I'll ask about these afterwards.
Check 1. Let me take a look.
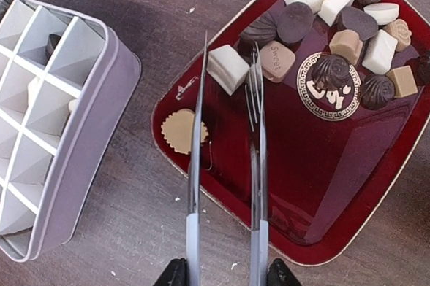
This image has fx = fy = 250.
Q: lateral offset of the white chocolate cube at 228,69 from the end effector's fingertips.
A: 1 millimeter to the right, roughly.
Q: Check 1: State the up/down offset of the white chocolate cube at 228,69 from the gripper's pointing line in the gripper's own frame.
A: It's 65 millimeters up.
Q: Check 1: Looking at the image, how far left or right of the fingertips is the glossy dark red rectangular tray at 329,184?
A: 78 millimeters to the right, roughly.
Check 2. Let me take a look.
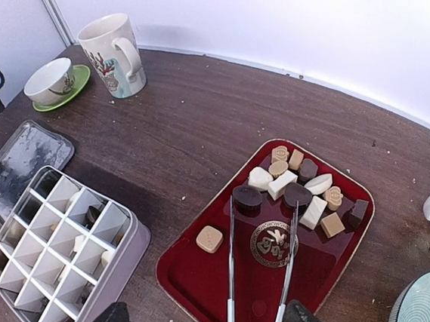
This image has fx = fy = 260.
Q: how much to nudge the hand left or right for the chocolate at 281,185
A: About 93 millimeters to the right, I think.
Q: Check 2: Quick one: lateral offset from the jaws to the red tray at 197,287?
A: My estimate is 6 millimeters to the left.
